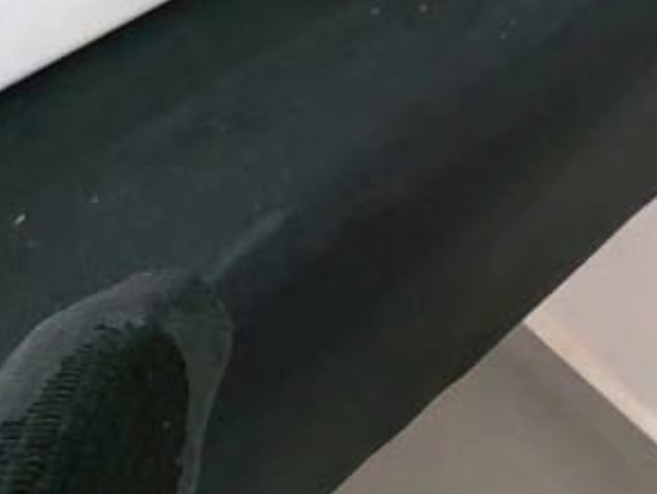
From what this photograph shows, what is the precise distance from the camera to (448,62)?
0.206 metres

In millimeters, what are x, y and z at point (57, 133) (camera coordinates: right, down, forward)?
(-53, -23, 195)

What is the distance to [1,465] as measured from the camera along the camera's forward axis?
0.070m

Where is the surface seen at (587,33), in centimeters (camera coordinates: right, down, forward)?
(6.4, -5.2, 22.0)

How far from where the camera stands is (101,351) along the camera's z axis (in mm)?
81

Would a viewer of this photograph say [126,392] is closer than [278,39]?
Yes

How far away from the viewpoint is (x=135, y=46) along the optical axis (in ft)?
0.679

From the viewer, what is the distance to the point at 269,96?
200 millimetres

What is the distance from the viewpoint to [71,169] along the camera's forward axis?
0.191m

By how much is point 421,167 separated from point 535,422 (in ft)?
2.549

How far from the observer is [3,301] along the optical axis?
177 mm

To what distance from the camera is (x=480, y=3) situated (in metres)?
0.215

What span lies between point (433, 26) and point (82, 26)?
0.076 m

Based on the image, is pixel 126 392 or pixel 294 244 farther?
pixel 294 244

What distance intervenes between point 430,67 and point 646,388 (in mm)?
756

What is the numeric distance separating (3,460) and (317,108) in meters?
0.138

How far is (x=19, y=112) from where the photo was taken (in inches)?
7.77

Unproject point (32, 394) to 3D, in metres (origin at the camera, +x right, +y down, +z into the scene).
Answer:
(-0.022, 0.011, 0.076)

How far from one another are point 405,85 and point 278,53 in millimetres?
29
